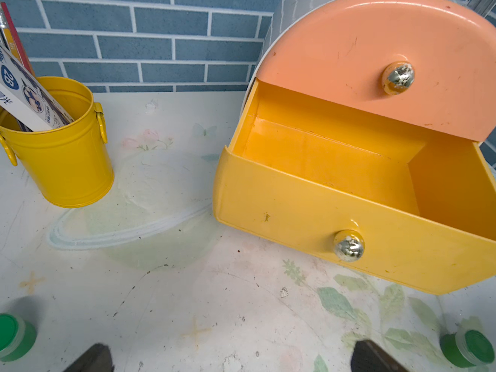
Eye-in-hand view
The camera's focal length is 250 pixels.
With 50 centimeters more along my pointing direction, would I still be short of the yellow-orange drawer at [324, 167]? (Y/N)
N.
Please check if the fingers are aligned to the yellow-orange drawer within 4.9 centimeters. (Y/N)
N.
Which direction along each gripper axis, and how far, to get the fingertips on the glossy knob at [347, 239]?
Shift 8.5 centimeters to the right, 2.0 centimeters down and 9.3 centimeters forward.
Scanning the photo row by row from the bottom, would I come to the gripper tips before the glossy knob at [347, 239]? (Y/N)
Y.
